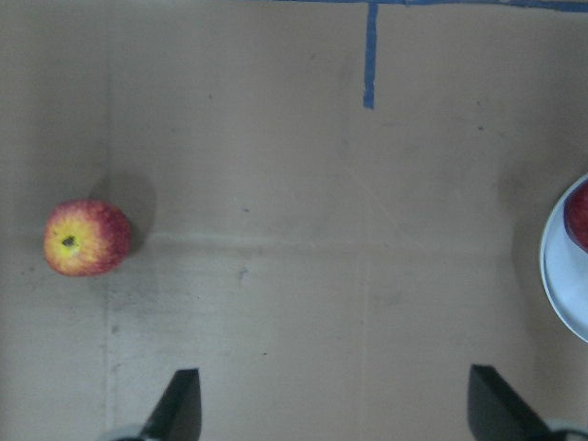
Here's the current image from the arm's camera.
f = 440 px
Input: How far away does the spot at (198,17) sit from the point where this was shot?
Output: 0.415 m
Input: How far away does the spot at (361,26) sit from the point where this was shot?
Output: 0.412 m
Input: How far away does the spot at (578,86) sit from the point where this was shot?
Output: 0.410 m
